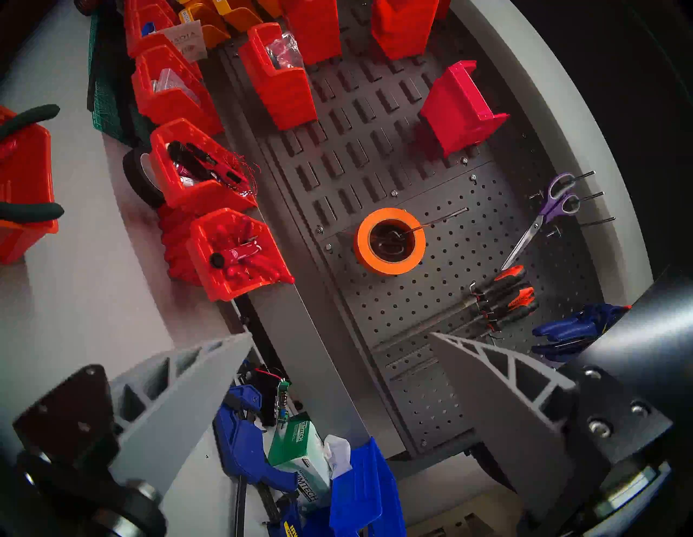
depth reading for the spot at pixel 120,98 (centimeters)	40
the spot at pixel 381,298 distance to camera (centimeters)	48
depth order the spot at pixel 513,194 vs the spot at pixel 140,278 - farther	spot at pixel 513,194
